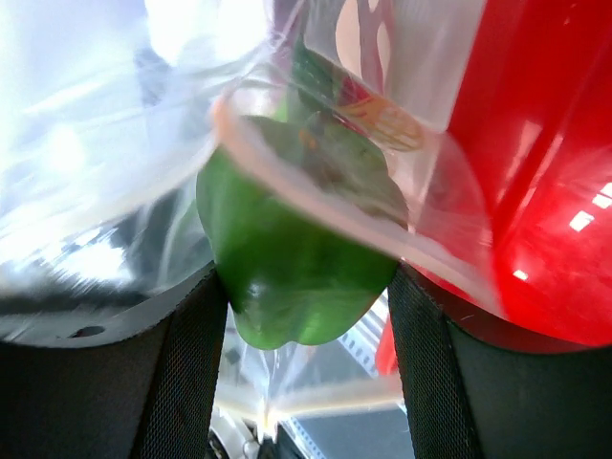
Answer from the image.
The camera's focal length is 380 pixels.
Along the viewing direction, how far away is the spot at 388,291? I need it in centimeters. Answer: About 14.8 cm
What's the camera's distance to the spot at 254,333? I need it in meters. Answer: About 0.132 m
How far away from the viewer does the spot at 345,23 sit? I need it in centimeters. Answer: About 23.4 cm
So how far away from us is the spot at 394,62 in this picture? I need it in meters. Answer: About 0.227 m
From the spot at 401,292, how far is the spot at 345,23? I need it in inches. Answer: About 7.2 in
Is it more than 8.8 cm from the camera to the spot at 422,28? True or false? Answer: True
